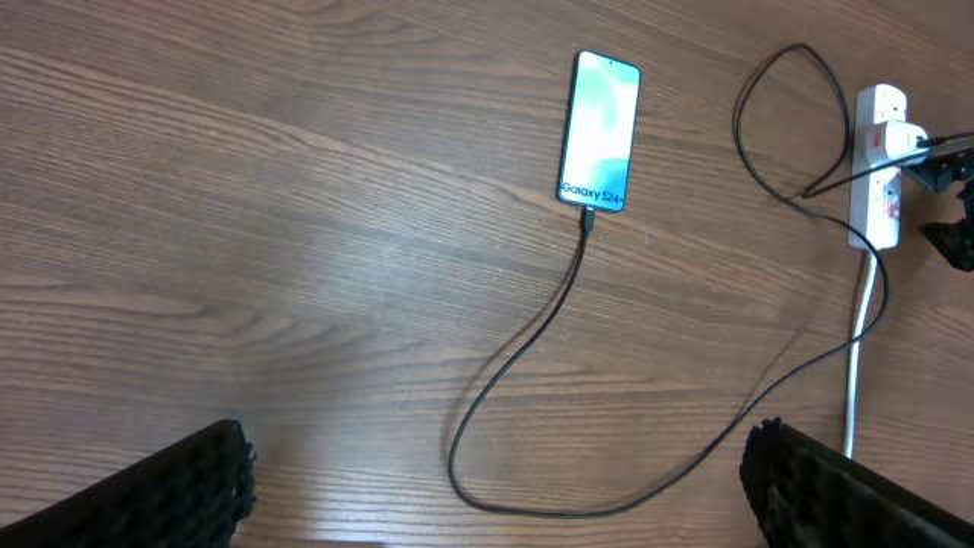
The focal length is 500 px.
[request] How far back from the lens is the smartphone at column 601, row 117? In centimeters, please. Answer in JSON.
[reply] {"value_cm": 50.1}
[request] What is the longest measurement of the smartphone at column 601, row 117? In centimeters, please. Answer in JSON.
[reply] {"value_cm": 15.4}
